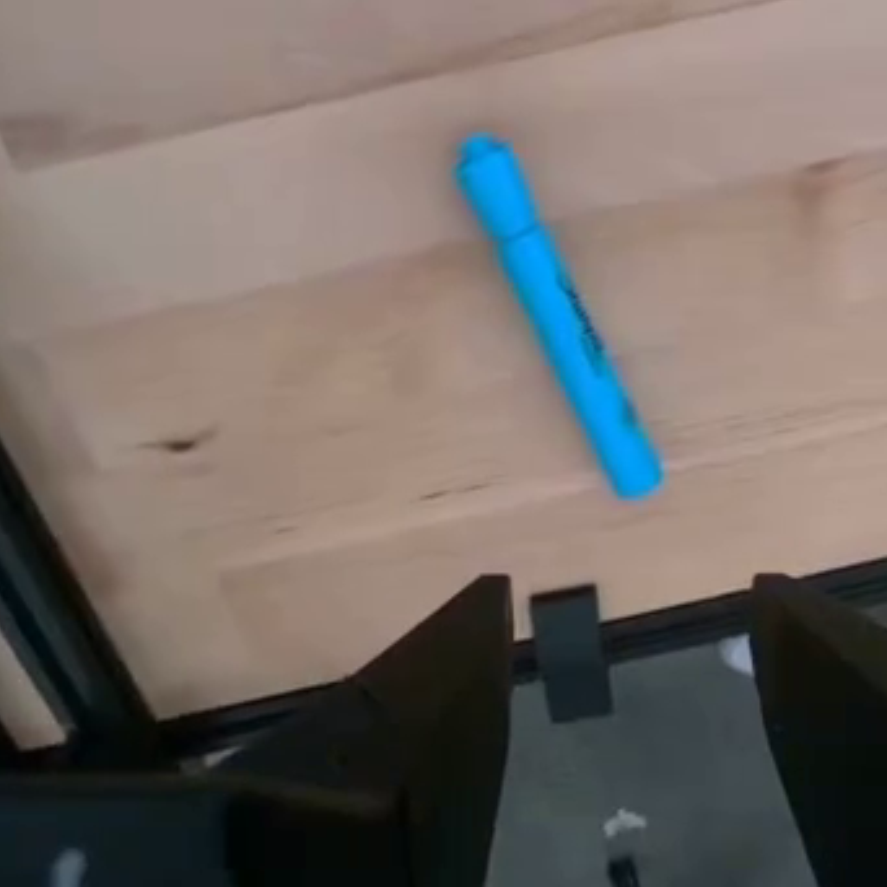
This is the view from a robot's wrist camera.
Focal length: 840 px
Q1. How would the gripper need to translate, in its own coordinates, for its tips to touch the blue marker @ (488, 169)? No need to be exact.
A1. For the tool tip to get to the blue marker @ (488, 169), move it 1 inch left, 2 inches up and 6 inches forward.

